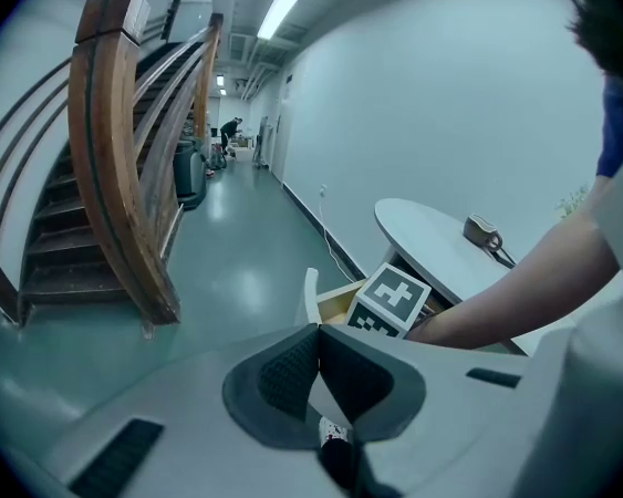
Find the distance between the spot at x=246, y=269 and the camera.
111.2 centimetres.
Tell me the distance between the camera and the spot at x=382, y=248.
99.9 centimetres.
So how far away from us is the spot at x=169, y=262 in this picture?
97.2 centimetres.
